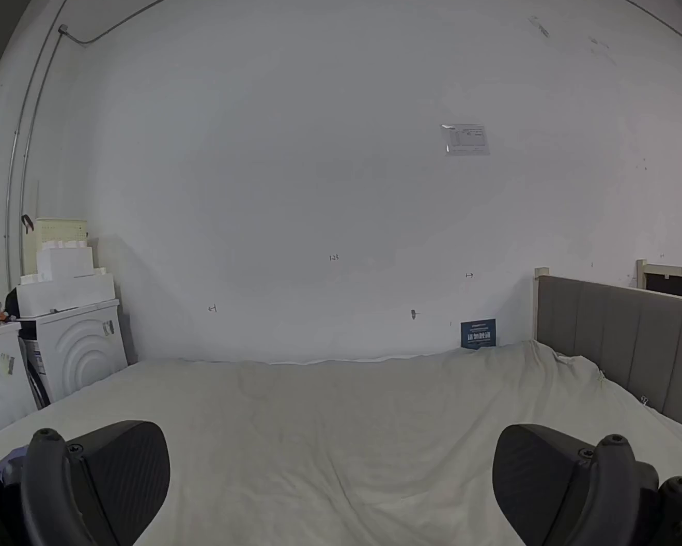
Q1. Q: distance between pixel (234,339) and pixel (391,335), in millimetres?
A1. It's about 766 millimetres.

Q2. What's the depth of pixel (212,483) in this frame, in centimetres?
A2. I'd estimate 47.5 centimetres.

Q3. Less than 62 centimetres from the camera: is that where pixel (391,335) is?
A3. No

